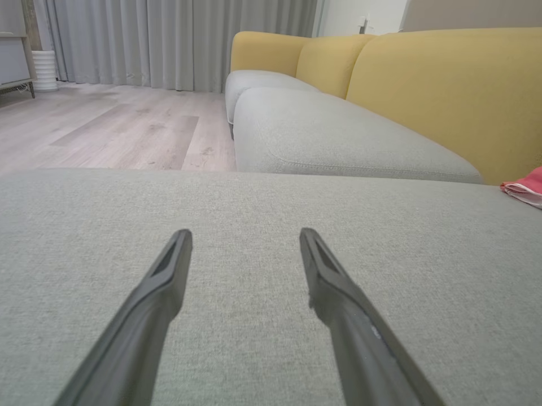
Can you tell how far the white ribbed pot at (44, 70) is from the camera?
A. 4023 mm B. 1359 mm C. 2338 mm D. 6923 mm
C

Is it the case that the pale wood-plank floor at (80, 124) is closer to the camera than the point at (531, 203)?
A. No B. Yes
A

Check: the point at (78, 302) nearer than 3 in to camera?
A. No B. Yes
A

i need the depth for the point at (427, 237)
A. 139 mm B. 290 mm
B

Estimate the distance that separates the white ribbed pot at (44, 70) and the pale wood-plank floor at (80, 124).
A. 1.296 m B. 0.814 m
A

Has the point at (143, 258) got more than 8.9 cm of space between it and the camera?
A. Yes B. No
A

